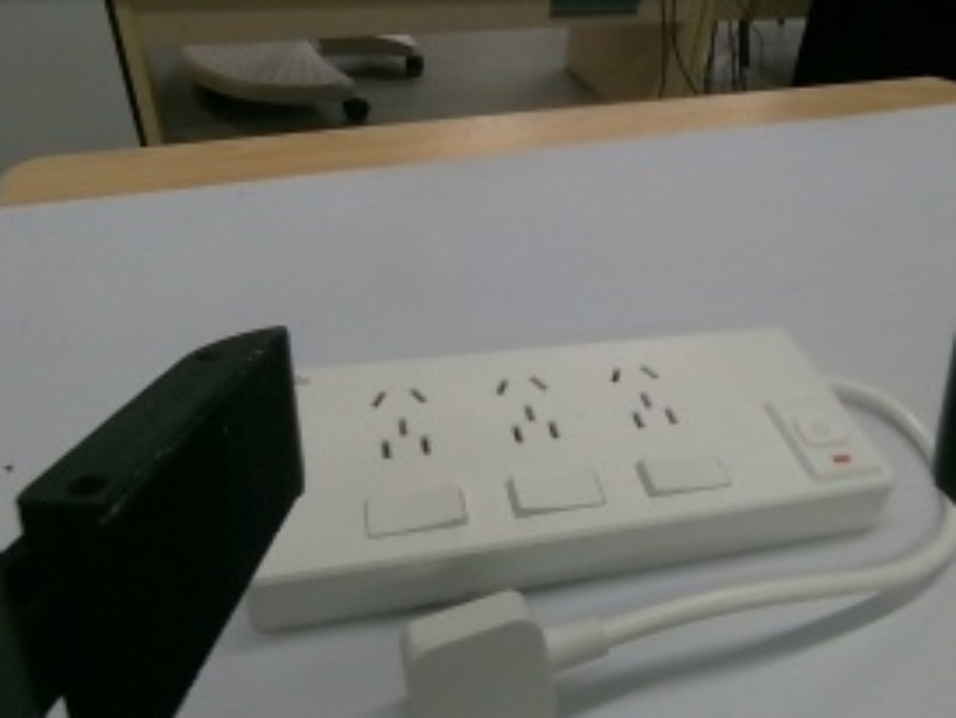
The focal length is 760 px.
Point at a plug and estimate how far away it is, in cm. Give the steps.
Location: (485, 660)
Edge pixels: (404, 663), (576, 663)
Span in the image = 576 − 404 = 172 px
Real span ≈ 4.6 cm
Distance = focal length × real span ÷ span in the image = 760 × 4.6 ÷ 172 = 20.3 cm
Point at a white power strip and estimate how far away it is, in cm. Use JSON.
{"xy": [520, 467], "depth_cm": 24.8}
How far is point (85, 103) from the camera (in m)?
1.31
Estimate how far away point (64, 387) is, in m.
0.29
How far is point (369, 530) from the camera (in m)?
0.22
